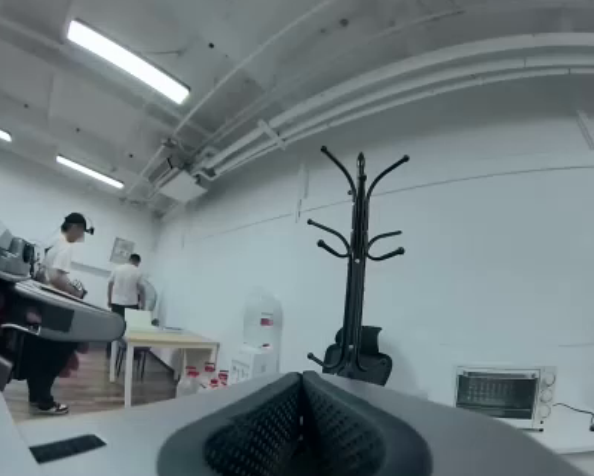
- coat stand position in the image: (358, 250)
